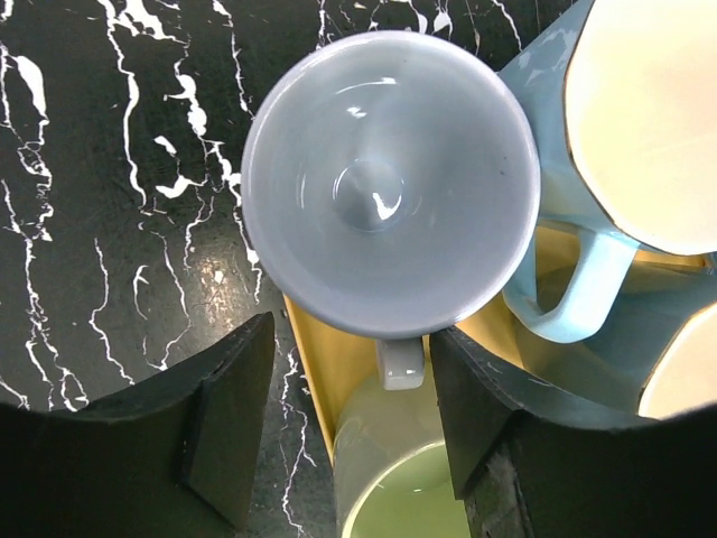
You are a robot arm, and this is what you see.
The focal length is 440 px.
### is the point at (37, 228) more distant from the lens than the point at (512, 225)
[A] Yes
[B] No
A

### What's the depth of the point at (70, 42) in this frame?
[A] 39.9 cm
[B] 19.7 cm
B

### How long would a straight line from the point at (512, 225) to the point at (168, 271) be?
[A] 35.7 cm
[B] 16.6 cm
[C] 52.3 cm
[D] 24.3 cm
B

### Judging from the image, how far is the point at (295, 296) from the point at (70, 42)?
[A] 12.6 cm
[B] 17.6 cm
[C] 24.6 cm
B

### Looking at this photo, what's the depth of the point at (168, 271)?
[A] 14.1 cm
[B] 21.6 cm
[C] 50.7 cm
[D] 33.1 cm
B

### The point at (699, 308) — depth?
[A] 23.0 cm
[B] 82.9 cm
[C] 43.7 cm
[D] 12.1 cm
D

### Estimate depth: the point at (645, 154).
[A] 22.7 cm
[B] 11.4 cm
B

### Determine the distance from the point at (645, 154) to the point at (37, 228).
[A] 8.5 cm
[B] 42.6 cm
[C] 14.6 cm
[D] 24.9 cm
D

